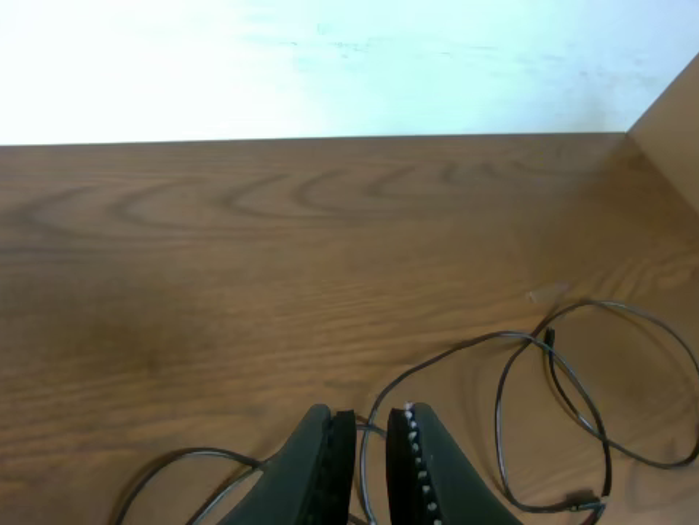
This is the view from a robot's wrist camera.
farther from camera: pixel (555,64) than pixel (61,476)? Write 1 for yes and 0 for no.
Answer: 1
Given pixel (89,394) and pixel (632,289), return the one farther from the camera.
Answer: Pixel (632,289)
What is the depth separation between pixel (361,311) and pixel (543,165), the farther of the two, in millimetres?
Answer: ~289 millimetres
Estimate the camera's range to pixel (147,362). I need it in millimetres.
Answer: ~427 millimetres
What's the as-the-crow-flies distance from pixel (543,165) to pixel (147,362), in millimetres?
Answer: ~699 millimetres
